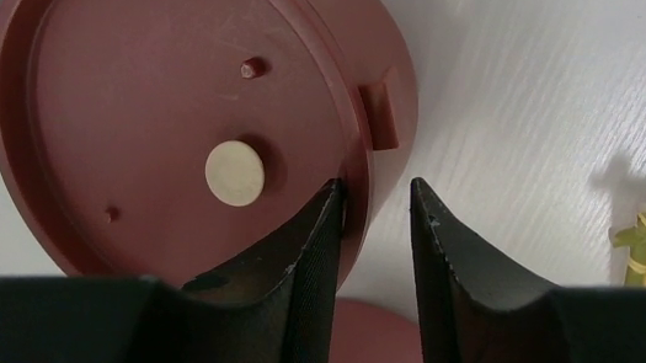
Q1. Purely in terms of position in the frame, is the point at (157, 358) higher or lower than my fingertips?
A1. Lower.

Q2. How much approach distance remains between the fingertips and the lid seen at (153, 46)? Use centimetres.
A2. 3.7 centimetres.

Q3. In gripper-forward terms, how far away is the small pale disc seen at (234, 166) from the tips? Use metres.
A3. 0.007 metres.

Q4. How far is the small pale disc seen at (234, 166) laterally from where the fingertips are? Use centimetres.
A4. Left by 4.5 centimetres.

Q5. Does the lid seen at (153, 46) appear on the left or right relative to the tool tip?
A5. Left.

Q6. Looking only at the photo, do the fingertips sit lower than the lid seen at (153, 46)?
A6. Yes.

